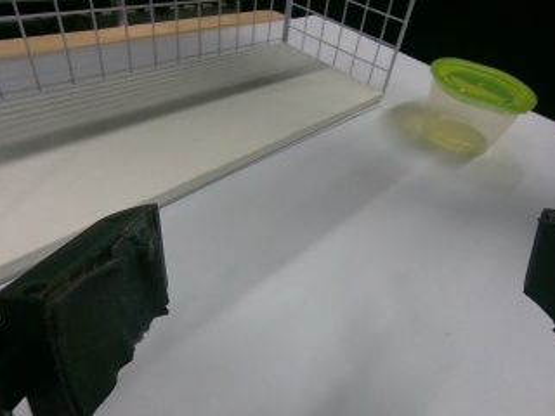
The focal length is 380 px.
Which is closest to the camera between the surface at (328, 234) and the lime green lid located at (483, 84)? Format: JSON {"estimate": "surface at (328, 234)"}
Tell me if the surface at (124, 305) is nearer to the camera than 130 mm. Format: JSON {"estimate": true}
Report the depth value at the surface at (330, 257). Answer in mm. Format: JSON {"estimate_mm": 242}
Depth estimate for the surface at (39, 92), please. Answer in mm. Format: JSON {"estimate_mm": 309}
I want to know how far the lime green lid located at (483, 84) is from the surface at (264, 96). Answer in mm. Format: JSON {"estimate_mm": 219}
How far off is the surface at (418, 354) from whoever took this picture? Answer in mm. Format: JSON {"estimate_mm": 198}
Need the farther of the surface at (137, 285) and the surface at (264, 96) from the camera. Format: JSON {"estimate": "surface at (264, 96)"}
